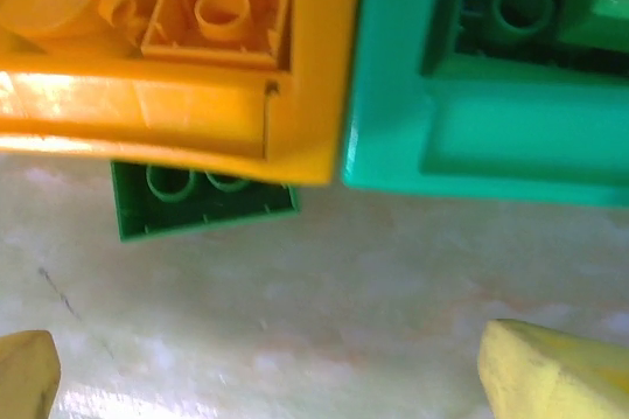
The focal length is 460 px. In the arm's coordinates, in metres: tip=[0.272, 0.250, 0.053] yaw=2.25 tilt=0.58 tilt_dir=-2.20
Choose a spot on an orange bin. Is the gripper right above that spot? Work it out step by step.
Orange bin: at (92, 99)
Where the gripper would land: (291, 310)
Offset right in the picture ≈ -0.037 m
Offset up in the picture ≈ 0.053 m
Picture right, in the arm's axes = (cos(yaw), sin(yaw)) = (cos(2.25), sin(2.25)) = (-0.628, 0.778)
Picture up, in the arm's axes = (-sin(yaw), cos(yaw)) = (-0.778, -0.628)
Move = offset right · picture right + offset up · picture up = -0.037 · (-0.628, 0.778) + 0.053 · (-0.778, -0.628) = (-0.018, -0.062) m
New position = tip + move = (0.272, 0.250) + (-0.018, -0.062) = (0.254, 0.188) m
Distance to move = √((-0.018)² + (-0.062)²) = 0.065 m
Lined up (within 0.02 m)? 0.065 ≥ 0.02, so no
